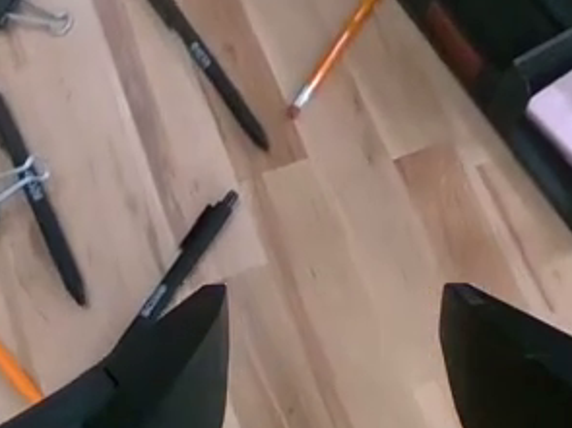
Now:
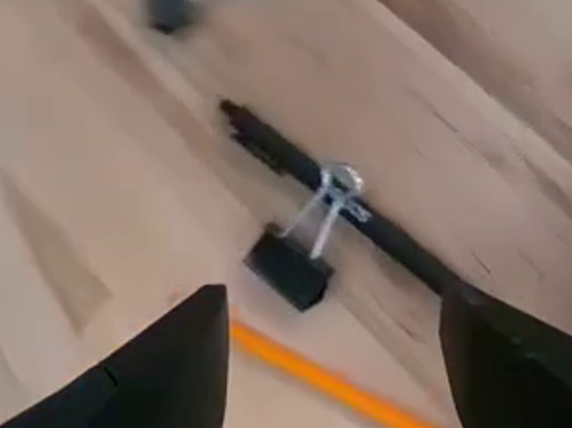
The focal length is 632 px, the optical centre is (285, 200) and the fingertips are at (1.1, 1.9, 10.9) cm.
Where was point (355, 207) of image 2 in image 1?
[35, 187]
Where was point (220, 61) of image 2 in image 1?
[5, 61]
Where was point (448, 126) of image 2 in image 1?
[118, 174]
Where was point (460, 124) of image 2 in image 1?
[125, 177]
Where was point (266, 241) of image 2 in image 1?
out of view
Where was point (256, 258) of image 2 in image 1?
out of view
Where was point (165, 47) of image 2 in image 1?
out of view
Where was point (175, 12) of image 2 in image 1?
out of view
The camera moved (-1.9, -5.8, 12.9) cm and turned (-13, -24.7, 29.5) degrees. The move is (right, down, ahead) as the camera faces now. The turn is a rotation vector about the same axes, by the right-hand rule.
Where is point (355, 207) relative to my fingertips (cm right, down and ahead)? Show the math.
In image 1: (35, 187)
Lens distortion: small
With the camera's turn undone = (35, 187) rotated by (13, 24.7, -29.5) degrees = (296, 103)
Parallax in y = 103 - 207 = -104 px
Pixels from centre = 103 - 200 = -97 px
Depth = (focal length * move down - pixels from centre * move ahead) / parallax = (632 * (-5.8) - (-97) * 12.9) / (-104) = (-3665.6 - (-1251.3)) / (-104) = -2414.3 / (-104) = 23.2 cm
Right of the camera = (x - centre x) * depth / focal length = (355 - 285) * 23.2 / 632 = 2.6 cm
Down from the camera = (y - centre y) * depth / focal length = (207 - 200) * 23.2 / 632 = 0.3 cm
Offset = (right, down, depth) - fingertips = (2.6, 0.3, 23.2) - (1.1, 1.9, 10.9) = (1.5, -1.6, 12.3) cm
If I closed now, would that point be between the fingertips? no
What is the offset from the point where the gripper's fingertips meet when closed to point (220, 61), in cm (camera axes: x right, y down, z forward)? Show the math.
In image 1: (5, 61)
Lens distortion: small
With the camera's turn undone = (5, 61) rotated by (13, 24.7, -29.5) degrees = (213, 14)
Parallax in y = 14 - 61 = -47 px
Pixels from centre = 14 - 200 = -186 px
Depth = (focal length * move down - pixels from centre * move ahead) / parallax = (632 * (-5.8) - (-186) * 12.9) / (-47) = (-3665.6 - (-2399.4)) / (-47) = -1266.2 / (-47) = 26.9 cm
Right of the camera = (x - centre x) * depth / focal length = (220 - 285) * 26.9 / 632 = -2.8 cm
Down from the camera = (y - centre y) * depth / focal length = (61 - 200) * 26.9 / 632 = -5.9 cm
Offset = (right, down, depth) - fingertips = (-2.8, -5.9, 26.9) - (1.1, 1.9, 10.9) = (-3.9, -7.8, 16.0) cm
If I closed now, would that point be between the fingertips? no
